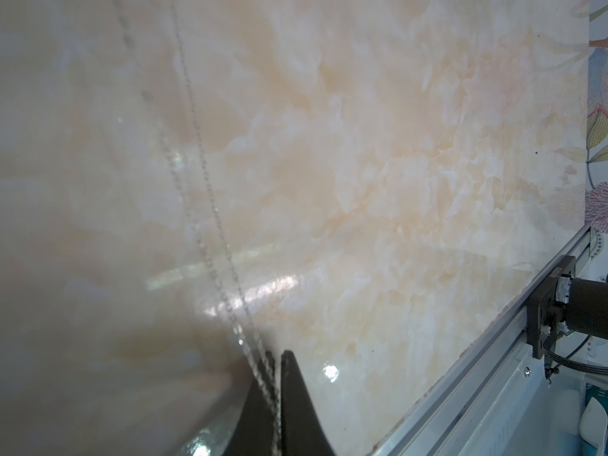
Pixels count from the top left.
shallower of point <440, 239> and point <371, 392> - point <371, 392>
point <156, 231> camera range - 7.1 cm
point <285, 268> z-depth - 10.1 cm
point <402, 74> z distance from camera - 14.4 cm
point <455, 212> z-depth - 19.2 cm
